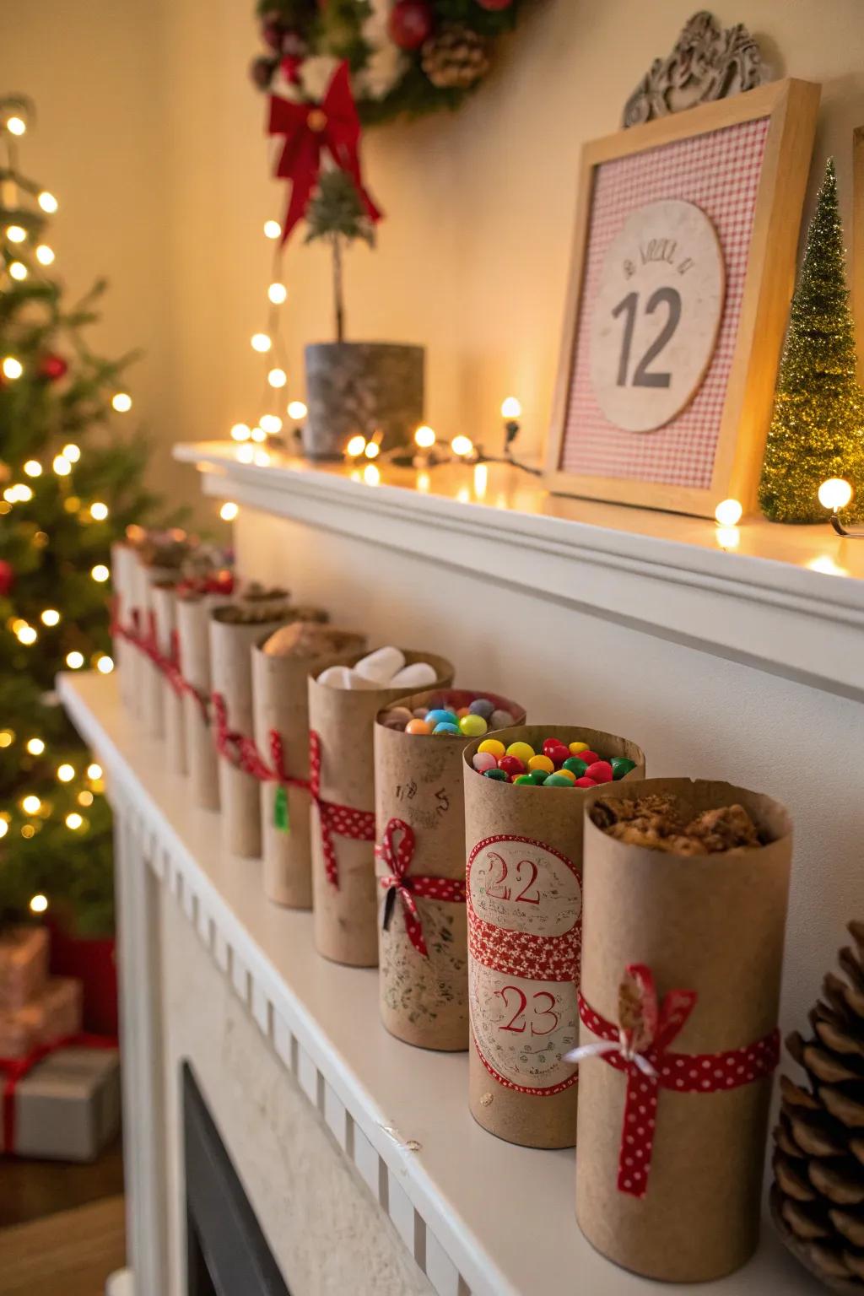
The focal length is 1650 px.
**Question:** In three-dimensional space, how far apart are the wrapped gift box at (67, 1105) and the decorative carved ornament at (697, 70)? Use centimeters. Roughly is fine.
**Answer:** 128 centimeters

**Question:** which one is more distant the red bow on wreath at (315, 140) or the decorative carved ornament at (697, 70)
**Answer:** the red bow on wreath

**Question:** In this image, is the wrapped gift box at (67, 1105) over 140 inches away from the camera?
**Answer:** no

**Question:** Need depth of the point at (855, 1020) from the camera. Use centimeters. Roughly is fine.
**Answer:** 59 centimeters

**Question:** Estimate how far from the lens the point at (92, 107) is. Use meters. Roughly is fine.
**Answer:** 1.82 meters

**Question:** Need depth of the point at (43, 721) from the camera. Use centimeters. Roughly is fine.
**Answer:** 178 centimeters

